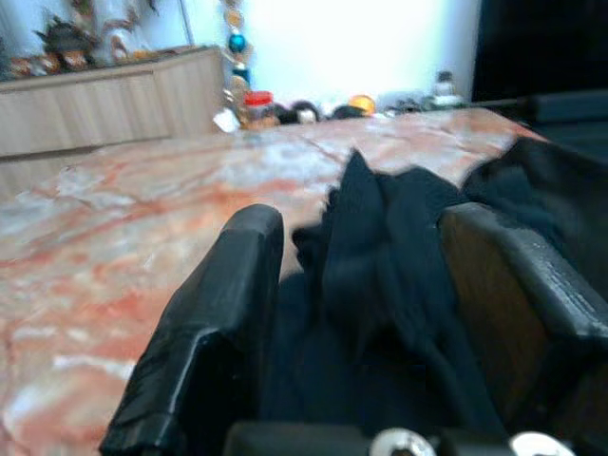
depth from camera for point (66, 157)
1.034 m
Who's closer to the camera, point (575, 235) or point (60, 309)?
point (575, 235)
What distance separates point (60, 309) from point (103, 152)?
0.549 m
